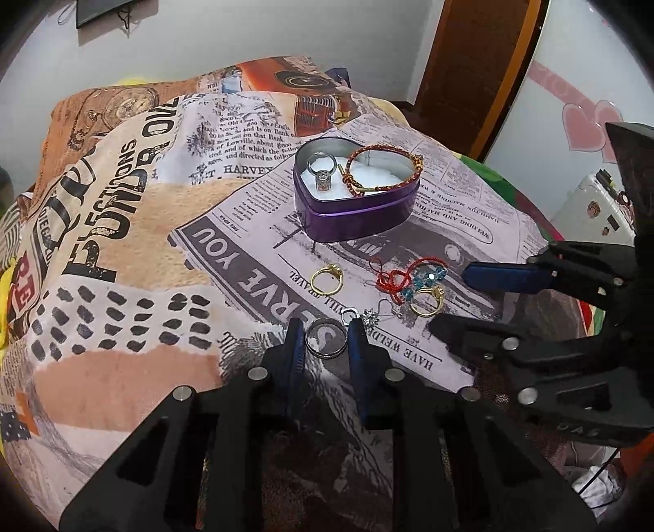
Operator: Estimate the real-world distance between the surface at [488, 225] and the surface at [537, 209]. Use cm.
Robot: 16.4 centimeters
Operator: Which is further into the scene, the surface at [405, 73] or the surface at [488, 225]?
Robot: the surface at [405, 73]
Operator: Please determine whether the surface at [272, 166] is closer to the camera than the surface at [413, 332].
Robot: nope
Operator: Distance from camera to the surface at [537, 209] minus distance to the surface at [190, 264]: what is it (cm)?
Robot: 10.1 centimeters
Operator: Estimate, in the real 3D scene, the distance from the surface at [405, 73] to the surface at [413, 332]. Use cm.
Robot: 220.4 centimeters
Operator: Depth estimate for the surface at [417, 233], please. Use cm.
Robot: 17.4 centimeters
